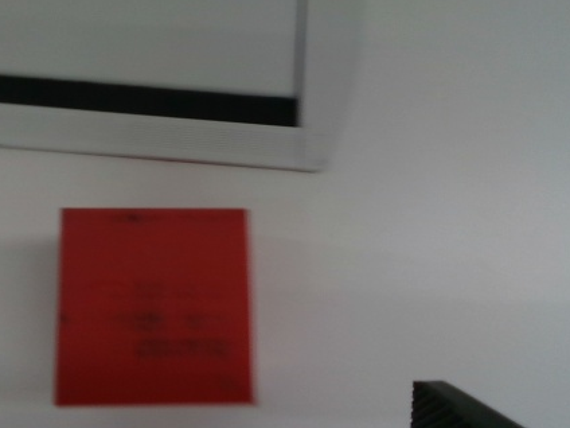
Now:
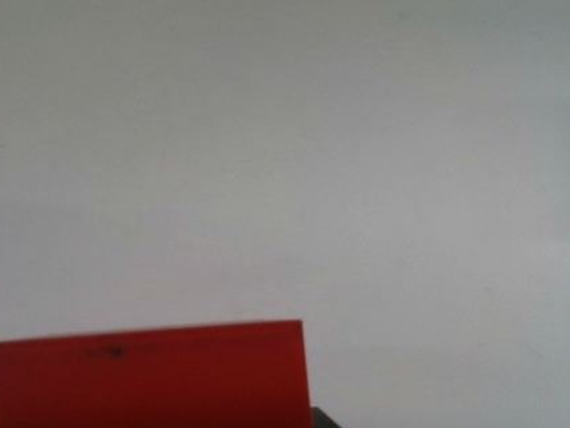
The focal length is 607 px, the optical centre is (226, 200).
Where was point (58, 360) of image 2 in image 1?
on the gripper
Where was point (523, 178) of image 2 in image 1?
out of view
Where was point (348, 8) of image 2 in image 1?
out of view
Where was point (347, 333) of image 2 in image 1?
out of view
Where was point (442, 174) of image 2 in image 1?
out of view
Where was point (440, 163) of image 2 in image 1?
out of view
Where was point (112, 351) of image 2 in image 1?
on the gripper
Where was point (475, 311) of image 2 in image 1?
out of view
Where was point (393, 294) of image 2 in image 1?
out of view
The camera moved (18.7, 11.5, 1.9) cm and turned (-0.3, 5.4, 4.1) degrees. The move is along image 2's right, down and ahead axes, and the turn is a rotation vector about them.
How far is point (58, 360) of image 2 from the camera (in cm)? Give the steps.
Same point in image 1: it moves with the camera, so can't triangulate
Depth: about 9.3 cm
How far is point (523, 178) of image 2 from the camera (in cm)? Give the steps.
Same point in image 1: out of view, so can't triangulate
Depth: about 17.9 cm
